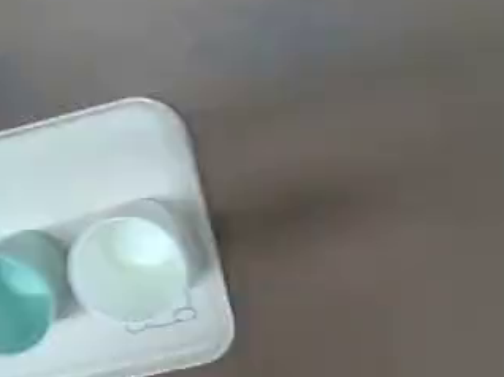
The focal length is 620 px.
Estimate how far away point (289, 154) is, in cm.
45.7
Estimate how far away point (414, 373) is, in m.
0.519
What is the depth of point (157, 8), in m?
0.424
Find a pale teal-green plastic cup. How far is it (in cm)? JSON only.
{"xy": [2, 298], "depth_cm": 47.5}
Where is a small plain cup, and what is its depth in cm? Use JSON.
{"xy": [129, 270], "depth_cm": 49.1}
